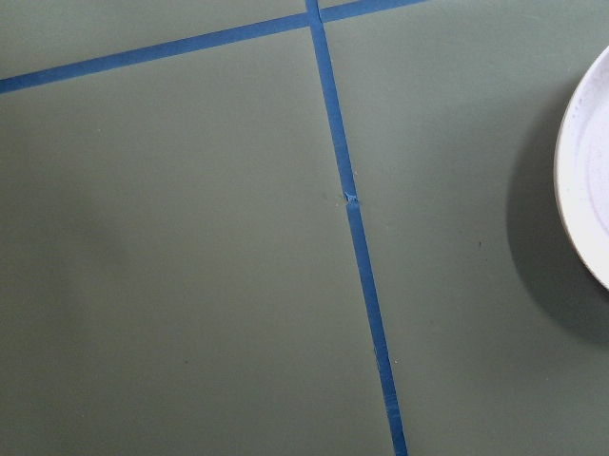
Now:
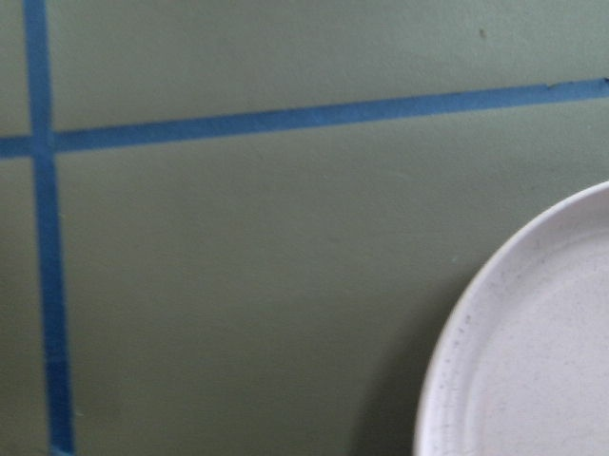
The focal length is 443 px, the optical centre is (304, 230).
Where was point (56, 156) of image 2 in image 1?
[324, 24]
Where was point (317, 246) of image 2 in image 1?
[484, 67]
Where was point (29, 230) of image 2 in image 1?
[315, 71]
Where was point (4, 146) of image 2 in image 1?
[293, 21]
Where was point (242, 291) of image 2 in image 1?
[441, 97]
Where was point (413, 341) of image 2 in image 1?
[543, 120]
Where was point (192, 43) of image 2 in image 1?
out of view
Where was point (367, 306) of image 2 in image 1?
[515, 101]
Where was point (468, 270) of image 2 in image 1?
[576, 74]
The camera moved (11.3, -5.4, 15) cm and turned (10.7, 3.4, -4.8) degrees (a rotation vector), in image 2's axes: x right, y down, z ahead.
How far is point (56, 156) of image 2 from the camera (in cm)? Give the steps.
Match in image 1: (324, 24)
Lens distortion: small
With the camera's turn undone = (324, 24) rotated by (-10.7, -3.4, 4.8) degrees = (310, 119)
Parallax in x = 310 − 56 = 254 px
Pixels from centre = 310 − 304 = 6 px
Depth = (focal length × move right − pixels from centre × move ahead) ÷ parallax = (443 × 11.3 − 6 × 15) ÷ 254 = (5005.9 − 90) ÷ 254 = 4915.9 ÷ 254 = 19.4 cm
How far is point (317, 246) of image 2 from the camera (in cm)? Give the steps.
Match in image 1: (484, 67)
Lens distortion: small
With the camera's turn undone = (484, 67) rotated by (-10.7, -3.4, 4.8) degrees = (455, 172)
Parallax in x = 455 − 317 = 138 px
Pixels from centre = 455 − 304 = 151 px
Depth = (focal length × move right − pixels from centre × move ahead) ÷ parallax = (443 × 11.3 − 151 × 15) ÷ 138 = (5005.9 − 2265) ÷ 138 = 2740.9 ÷ 138 = 19.9 cm
